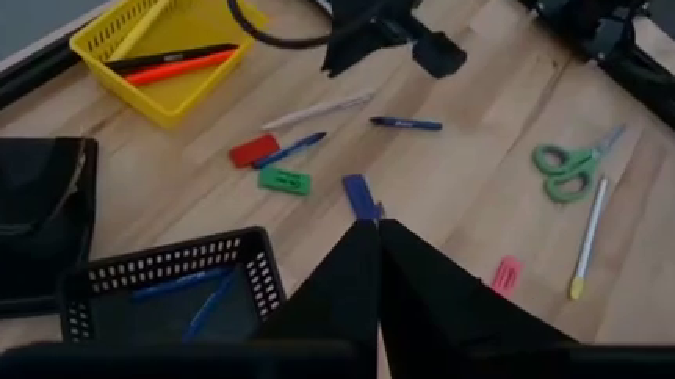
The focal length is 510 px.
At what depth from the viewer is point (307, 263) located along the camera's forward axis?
1.551 feet

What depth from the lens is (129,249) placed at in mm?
428

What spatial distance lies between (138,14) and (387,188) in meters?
0.30

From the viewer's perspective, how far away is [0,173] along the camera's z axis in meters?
0.38

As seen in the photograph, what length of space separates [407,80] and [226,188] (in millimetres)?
259

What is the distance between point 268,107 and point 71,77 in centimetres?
18.8

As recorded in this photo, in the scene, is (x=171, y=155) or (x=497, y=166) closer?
(x=171, y=155)

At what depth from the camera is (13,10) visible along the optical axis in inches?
53.59

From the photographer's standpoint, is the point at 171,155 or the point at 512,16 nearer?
the point at 171,155

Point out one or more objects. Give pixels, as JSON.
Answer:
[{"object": "black wire mesh bin", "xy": [168, 288]}]

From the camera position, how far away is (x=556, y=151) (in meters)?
0.63

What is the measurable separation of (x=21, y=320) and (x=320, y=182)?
27.5cm

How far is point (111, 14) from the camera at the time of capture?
1.460 ft

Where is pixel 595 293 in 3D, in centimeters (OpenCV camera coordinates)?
(28.6, 11.5, 56.6)

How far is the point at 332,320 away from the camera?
64 mm

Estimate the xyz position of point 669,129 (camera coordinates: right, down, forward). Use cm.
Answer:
(47.8, -8.7, 72.1)

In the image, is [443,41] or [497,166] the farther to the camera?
[497,166]

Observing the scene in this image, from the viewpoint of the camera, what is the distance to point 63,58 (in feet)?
1.50
